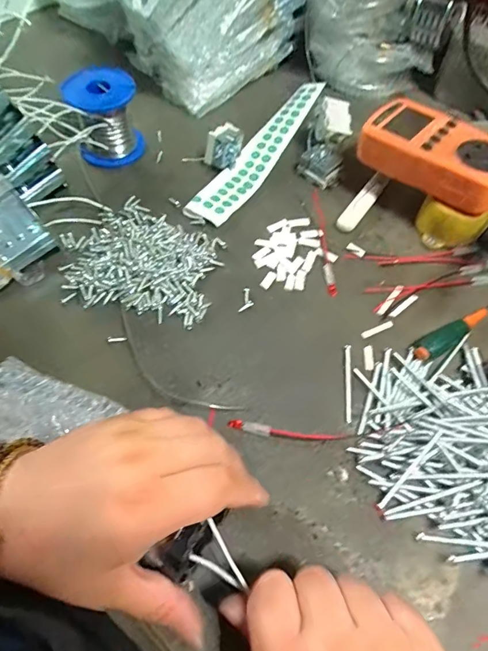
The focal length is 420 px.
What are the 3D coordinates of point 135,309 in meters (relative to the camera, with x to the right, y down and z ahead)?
(-0.086, -0.013, 0.329)

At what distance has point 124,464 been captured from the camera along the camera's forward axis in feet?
0.660

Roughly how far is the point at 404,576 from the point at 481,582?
0.048m

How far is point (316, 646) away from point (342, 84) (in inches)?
21.60

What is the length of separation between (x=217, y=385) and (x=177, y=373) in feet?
0.105

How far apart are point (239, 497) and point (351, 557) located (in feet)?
0.302

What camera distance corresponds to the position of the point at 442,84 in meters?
0.505

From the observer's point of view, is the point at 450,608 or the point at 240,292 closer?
the point at 450,608

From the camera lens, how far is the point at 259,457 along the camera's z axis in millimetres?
278

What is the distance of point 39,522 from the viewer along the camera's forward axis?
0.187 meters

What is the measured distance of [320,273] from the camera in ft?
1.179

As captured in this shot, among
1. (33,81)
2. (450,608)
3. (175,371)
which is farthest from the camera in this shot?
(33,81)

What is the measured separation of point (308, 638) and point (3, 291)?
0.310 m

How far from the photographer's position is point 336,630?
18.0 cm

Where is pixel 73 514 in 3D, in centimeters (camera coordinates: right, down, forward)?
(-7.7, 8.5, 18.8)

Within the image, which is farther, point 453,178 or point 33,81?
point 33,81

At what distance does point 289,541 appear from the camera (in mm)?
252

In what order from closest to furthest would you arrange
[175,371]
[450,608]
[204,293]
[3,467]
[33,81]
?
[3,467]
[450,608]
[175,371]
[204,293]
[33,81]

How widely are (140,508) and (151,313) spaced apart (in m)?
0.170

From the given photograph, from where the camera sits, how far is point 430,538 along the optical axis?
0.837 ft

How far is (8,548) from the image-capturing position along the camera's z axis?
0.187 metres

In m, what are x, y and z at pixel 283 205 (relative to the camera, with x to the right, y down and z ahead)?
(0.038, -0.114, 0.398)

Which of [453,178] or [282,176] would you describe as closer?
[453,178]
